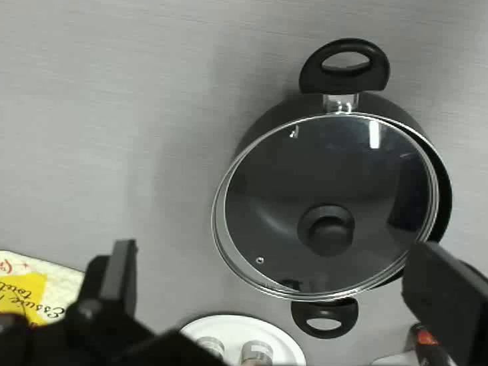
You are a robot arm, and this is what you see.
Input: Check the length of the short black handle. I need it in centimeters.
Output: 8.0 centimeters
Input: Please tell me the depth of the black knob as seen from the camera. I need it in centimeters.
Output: 51.2 centimeters
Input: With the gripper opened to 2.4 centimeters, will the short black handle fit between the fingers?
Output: No
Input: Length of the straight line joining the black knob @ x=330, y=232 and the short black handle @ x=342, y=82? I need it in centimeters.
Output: 15.2 centimeters
